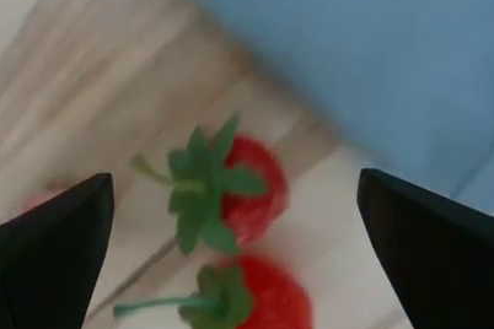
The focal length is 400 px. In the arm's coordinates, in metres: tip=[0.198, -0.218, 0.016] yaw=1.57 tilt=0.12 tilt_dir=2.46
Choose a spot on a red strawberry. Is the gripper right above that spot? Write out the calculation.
Red strawberry: pixel (227, 183)
Where the gripper would land: (226, 165)
Gap right in the image ≈ 0.000 m
Gap up in the image ≈ -0.006 m
Image right, in the arm's axes = (cos(yaw), sin(yaw)) = (cos(1.57), sin(1.57)) = (0.001, 1.000)
Image up, in the arm's axes = (-sin(yaw), cos(yaw)) = (-1.000, 0.001)
Move = gap right · image right + gap up · image up = 0.000 · (0.001, 1.000) + (-0.006) · (-1.000, 0.001) = (0.006, 0.000) m
Target = tip + move = (0.198, -0.218) + (0.006, 0.000) = (0.204, -0.218) m
Length of the move = √(0.006² + 0.000²) = 0.006 m
Lined up (within 0.02 m)? 0.006 < 0.02, so yes
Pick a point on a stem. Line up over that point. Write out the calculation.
Stem: pixel (192, 301)
Where the gripper would land: (226, 165)
Gap right in the image ≈ -0.012 m
Gap up in the image ≈ -0.055 m
Image right, in the arm's axes = (cos(yaw), sin(yaw)) = (cos(1.57), sin(1.57)) = (0.001, 1.000)
Image up, in the arm's axes = (-sin(yaw), cos(yaw)) = (-1.000, 0.001)
Move = gap right · image right + gap up · image up = -0.012 · (0.001, 1.000) + (-0.055) · (-1.000, 0.001) = (0.055, -0.012) m
Target = tip + move = (0.198, -0.218) + (0.055, -0.012) = (0.253, -0.230) m
Length of the move = √(0.055² + (-0.012)²) = 0.056 m
Lined up to begin with (within 0.02 m)? 0.056 ≥ 0.02, so no
